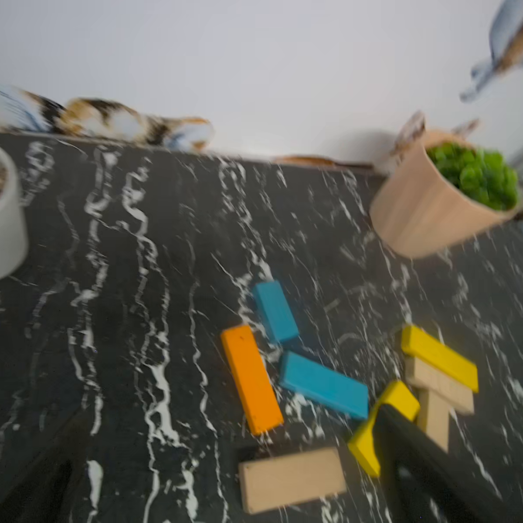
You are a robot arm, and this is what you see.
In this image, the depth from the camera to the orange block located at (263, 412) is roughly 25.9 cm.
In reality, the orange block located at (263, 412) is 3.1 cm wide.
